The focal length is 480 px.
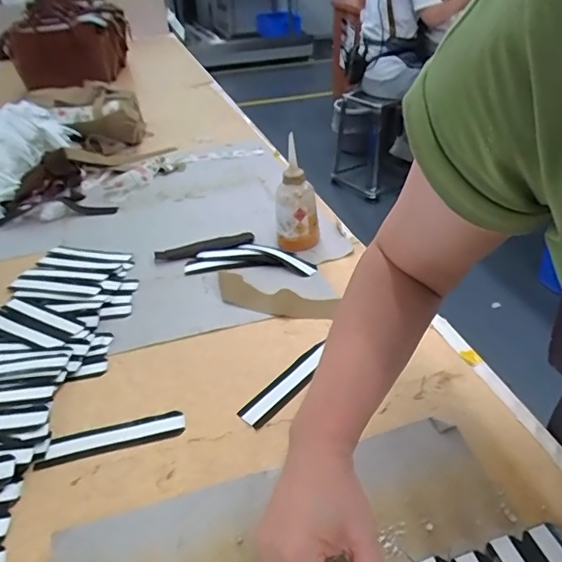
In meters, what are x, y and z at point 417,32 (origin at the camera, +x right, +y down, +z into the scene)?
(0.573, -1.036, 2.069)

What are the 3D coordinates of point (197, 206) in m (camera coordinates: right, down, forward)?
(-0.148, -0.131, 0.860)

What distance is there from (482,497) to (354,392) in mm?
153

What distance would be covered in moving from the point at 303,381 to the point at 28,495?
276 mm

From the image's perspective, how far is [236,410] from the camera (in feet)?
1.59

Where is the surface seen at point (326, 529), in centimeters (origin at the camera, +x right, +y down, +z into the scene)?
(2.9, 15.7, 29.7)

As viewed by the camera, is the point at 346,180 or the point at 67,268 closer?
the point at 67,268

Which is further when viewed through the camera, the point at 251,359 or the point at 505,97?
the point at 251,359

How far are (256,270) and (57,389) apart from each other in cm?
29.6

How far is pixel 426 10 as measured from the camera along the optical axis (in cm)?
196.1

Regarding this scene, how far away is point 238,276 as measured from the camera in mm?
669

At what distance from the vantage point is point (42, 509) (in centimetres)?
40.7

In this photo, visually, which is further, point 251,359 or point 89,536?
point 251,359

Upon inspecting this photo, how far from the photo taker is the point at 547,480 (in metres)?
0.40

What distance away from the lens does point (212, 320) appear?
60.4 cm

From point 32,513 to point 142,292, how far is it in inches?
12.57

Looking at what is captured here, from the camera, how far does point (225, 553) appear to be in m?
0.37

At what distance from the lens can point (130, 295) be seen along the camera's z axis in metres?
0.65

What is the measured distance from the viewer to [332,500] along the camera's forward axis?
311mm

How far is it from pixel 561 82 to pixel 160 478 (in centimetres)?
41.2

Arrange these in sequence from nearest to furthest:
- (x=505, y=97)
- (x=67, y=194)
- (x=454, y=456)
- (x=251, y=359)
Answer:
1. (x=505, y=97)
2. (x=454, y=456)
3. (x=251, y=359)
4. (x=67, y=194)

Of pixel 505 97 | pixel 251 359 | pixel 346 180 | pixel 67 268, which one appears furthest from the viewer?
pixel 346 180

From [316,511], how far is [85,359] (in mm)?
355
